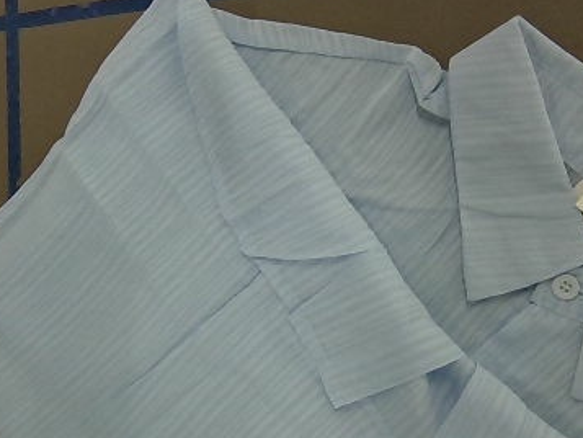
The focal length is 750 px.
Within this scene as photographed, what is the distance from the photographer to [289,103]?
0.410m

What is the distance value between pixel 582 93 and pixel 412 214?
99 mm

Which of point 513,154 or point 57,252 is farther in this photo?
point 57,252

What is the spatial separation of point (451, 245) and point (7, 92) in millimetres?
290

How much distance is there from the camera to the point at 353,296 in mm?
393

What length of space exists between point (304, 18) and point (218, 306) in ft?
0.540

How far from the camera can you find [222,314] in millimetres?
419

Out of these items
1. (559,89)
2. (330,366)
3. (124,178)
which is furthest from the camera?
(124,178)

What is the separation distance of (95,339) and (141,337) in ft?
0.101

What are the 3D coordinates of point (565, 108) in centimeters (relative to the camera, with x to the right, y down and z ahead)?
(13.1, -5.3, 36.5)

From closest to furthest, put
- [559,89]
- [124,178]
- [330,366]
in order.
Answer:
[559,89] → [330,366] → [124,178]

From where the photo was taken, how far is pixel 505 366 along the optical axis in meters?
0.377

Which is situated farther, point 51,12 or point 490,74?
point 51,12

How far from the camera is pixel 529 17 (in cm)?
37.3

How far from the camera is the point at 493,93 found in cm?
37.2

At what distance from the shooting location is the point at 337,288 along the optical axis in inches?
15.63

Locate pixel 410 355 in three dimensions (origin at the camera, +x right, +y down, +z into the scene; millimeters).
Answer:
(60, 69, 384)

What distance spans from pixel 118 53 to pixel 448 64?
18.9 centimetres

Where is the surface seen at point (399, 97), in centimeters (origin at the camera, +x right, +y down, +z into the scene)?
(5.5, -6.3, 39.1)

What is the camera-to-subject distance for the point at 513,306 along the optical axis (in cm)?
37.5

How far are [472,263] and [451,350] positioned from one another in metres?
0.044

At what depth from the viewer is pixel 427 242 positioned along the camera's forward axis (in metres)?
0.386
